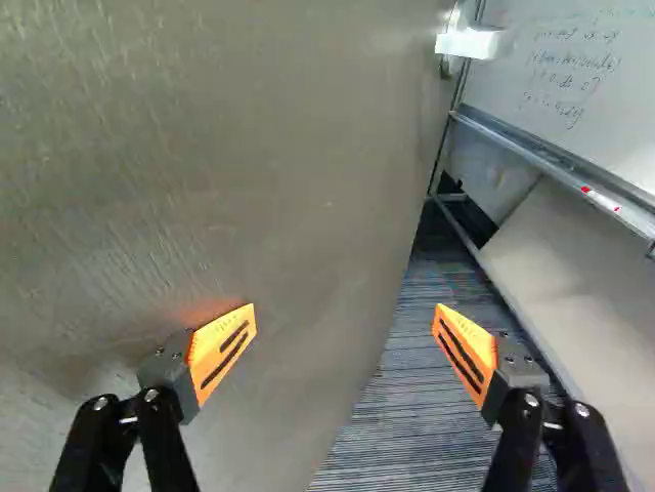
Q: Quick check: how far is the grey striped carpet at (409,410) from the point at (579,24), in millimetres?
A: Approximately 1396mm
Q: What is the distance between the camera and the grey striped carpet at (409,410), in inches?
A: Approximately 34.6in
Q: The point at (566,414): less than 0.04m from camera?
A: No
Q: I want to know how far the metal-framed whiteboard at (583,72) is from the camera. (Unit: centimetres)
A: Approximately 72.7cm
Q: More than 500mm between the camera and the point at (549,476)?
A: Yes
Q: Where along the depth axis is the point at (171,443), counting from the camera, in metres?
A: Approximately 0.087m
